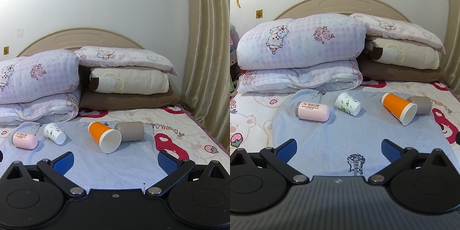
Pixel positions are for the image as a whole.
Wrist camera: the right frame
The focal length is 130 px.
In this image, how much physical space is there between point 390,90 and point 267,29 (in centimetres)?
71.5

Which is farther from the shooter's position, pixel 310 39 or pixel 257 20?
pixel 257 20

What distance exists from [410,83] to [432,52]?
279 mm

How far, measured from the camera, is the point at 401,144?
1.336 ft

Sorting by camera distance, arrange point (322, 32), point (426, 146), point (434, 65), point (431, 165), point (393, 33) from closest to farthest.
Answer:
point (431, 165), point (426, 146), point (322, 32), point (393, 33), point (434, 65)

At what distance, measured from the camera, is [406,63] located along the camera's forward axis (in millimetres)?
682

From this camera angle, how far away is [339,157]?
369 millimetres

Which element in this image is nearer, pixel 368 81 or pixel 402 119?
pixel 402 119

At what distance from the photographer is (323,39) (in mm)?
471

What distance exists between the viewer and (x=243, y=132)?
412 millimetres

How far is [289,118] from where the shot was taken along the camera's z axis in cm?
47.5

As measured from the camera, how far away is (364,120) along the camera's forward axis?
19.18 inches

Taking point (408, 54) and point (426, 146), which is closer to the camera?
point (426, 146)

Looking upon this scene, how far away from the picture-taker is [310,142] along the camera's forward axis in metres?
0.397

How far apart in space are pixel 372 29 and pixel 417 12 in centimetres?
79.2

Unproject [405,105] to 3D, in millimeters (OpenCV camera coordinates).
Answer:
(219, -34, 441)

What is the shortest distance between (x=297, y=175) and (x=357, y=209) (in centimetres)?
3.7

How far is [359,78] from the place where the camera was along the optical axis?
2.082 ft

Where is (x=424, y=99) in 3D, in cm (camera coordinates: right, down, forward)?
(33.8, -6.4, 48.4)

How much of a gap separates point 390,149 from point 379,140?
1.034 feet

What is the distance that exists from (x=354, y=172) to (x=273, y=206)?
32.7 cm

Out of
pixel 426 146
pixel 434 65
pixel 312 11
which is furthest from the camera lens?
pixel 312 11

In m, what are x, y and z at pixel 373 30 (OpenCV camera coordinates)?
(0.158, -0.444, 0.579)
